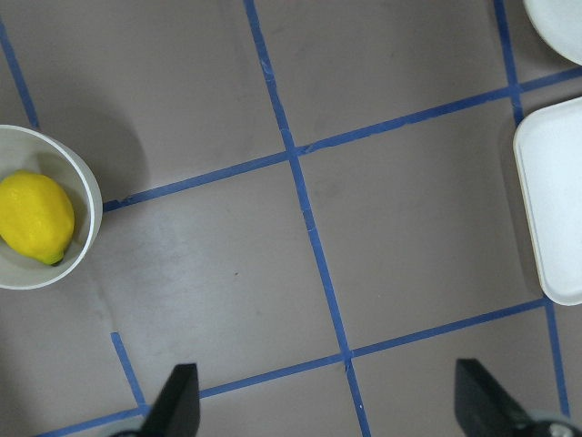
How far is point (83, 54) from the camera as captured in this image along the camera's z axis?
418 millimetres

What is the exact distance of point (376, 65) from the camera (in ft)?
1.395

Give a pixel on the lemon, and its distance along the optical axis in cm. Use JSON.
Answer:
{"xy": [34, 217], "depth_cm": 39.1}

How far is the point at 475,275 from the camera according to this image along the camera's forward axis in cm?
47.1

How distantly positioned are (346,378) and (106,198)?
334 mm

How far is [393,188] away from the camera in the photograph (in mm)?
450

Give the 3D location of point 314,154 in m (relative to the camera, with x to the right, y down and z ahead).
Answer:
(0.022, -0.067, 0.441)

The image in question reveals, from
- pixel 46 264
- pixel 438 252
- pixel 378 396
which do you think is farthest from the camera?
pixel 378 396

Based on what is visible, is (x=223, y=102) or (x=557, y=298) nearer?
(x=223, y=102)

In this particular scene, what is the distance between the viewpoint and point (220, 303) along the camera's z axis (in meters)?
0.471

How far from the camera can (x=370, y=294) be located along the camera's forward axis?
1.551 ft

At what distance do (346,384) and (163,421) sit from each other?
41.9 centimetres

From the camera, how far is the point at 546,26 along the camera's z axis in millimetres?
409

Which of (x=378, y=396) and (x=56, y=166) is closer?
(x=56, y=166)

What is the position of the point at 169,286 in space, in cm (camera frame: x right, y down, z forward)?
(-13.6, 7.5, 46.6)

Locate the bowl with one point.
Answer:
[86,202]

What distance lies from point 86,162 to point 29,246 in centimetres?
10.0

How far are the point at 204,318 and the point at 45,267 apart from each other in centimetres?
16.9

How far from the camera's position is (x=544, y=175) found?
0.447 metres
